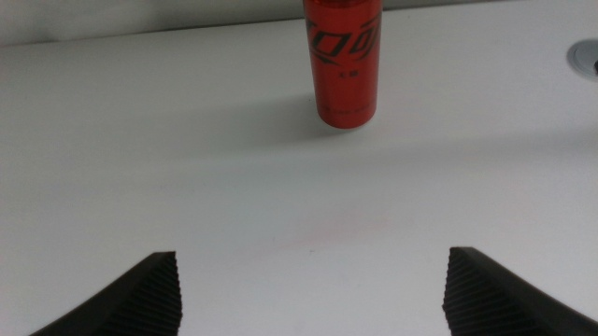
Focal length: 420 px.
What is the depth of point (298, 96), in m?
0.425
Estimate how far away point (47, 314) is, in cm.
32.6
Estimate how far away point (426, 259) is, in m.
0.317
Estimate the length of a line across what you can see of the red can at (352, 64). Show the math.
Real span: about 5.2 cm
Edges: (311, 64), (377, 64)
Span in the image = 377 - 311 = 66 px
